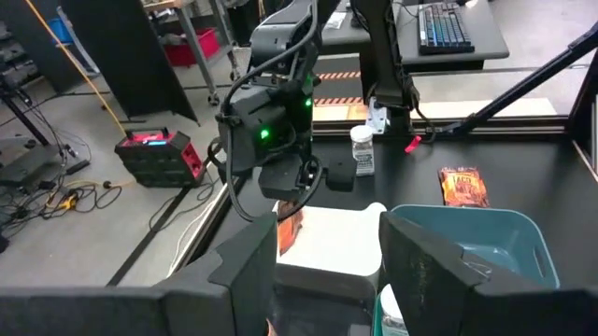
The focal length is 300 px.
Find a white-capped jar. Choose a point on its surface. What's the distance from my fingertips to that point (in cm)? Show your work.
Where the fingertips would meet: at (329, 223), depth ≈ 11.0 cm
White-capped jar: at (362, 132), depth ≈ 63.2 cm
Ahead = object depth - fingertip depth = 63.2 - 11.0 = 52.2 cm
Right of the fingertips ≈ 11.6 cm
Down from the fingertips ≈ -10.0 cm
Straight-line distance = √(ahead² + right² + down²) = √(52.2² + 11.6² + (-10.0)²) = 54.4 cm
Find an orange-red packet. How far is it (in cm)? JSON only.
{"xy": [462, 182], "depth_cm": 59.4}
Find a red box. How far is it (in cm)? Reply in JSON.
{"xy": [179, 54], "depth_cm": 304.3}
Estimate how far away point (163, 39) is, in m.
3.005
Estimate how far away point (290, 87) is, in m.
0.334
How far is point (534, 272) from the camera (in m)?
0.402
